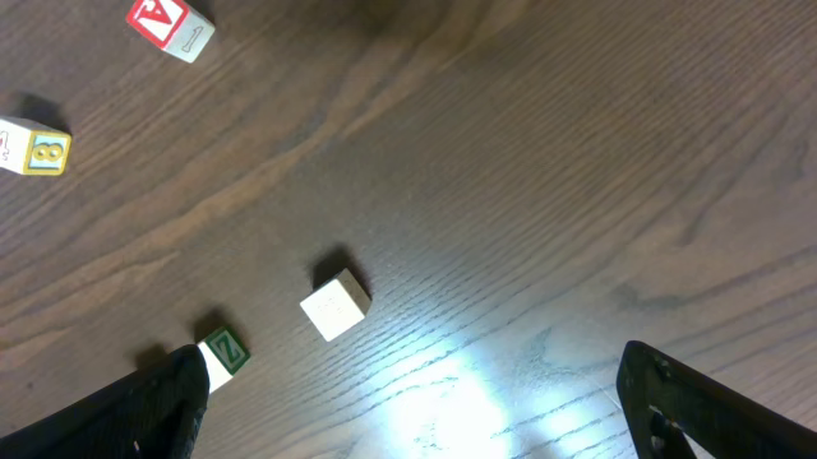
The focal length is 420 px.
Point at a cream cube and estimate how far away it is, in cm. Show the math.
Position in the image: (35, 145)
Edge pixels: (31, 173), (36, 123)
Size in the image = √((36 - 31)² + (173 - 123)²) = 50 px
Real size ≈ 3.3 cm
Depth = focal length × real size / size in the image = 420 × 3.3 / 50 = 27.7 cm
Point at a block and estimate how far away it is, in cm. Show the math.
Position in the image: (336, 306)
Edge pixels: (313, 323), (362, 288)
Size in the image = √((362 - 313)² + (323 - 288)²) = 60 px
Real size ≈ 3.7 cm
Depth = focal length × real size / size in the image = 420 × 3.7 / 60 = 25.9 cm
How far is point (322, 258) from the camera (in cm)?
28.3
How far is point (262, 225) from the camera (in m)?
0.283
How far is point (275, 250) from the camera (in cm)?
28.5
